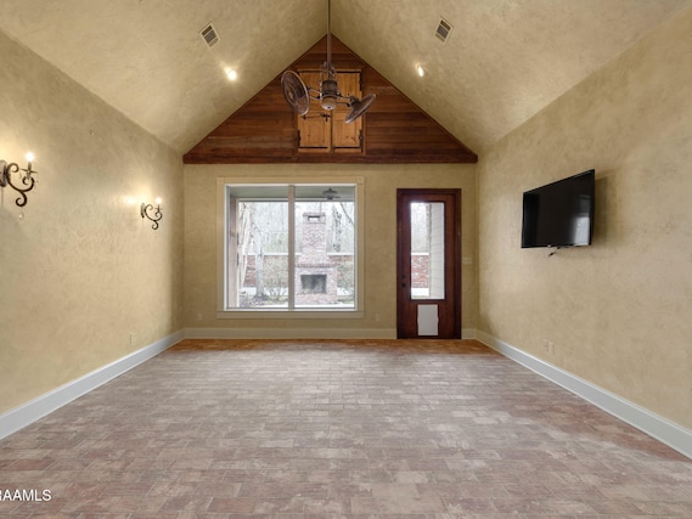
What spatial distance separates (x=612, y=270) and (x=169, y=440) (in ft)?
12.3

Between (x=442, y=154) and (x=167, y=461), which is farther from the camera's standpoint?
(x=442, y=154)

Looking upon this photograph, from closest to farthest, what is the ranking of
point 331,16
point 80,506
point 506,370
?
point 80,506
point 506,370
point 331,16

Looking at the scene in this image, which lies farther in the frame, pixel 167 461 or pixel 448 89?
pixel 448 89

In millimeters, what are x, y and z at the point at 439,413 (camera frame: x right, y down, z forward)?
(787, 1306, 3106)

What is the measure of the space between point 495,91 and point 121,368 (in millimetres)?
5443

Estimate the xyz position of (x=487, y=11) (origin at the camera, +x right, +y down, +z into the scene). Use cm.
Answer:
(133, -235, 349)

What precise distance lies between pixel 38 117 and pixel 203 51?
1.94 meters

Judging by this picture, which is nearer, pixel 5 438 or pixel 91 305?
pixel 5 438

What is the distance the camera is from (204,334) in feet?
19.3

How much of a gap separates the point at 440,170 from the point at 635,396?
406 cm

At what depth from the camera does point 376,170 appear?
601 cm

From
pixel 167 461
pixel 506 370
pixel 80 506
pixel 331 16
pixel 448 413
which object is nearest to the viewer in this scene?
pixel 80 506

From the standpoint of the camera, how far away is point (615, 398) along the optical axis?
3.09 m

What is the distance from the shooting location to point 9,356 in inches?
105

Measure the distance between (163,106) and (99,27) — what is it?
4.78 ft

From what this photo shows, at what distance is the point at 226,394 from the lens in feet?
11.4

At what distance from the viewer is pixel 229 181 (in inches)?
233

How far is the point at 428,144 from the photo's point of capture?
19.6 feet

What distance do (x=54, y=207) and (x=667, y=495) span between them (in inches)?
192

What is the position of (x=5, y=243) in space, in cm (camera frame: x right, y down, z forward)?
(-258, -12, 265)

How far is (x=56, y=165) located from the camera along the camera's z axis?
318cm

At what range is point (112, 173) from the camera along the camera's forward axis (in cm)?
401
